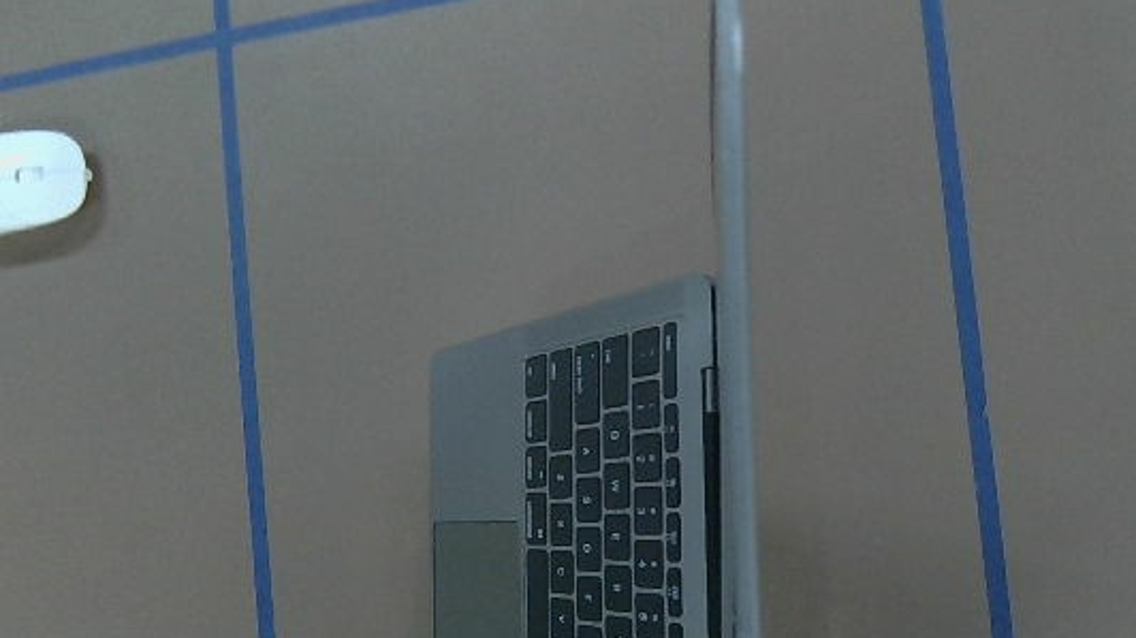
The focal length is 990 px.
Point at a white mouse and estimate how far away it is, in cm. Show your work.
Location: (45, 173)
Endpoints: (45, 131), (45, 222)
Size in pixels = 222 - 131 = 91 px
Real size: about 5.3 cm
Distance = focal length * real size / size in pixels = 990 * 5.3 / 91 = 57.7 cm
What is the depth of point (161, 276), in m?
0.575
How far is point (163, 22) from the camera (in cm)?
58.0
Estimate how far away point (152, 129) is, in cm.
57.9
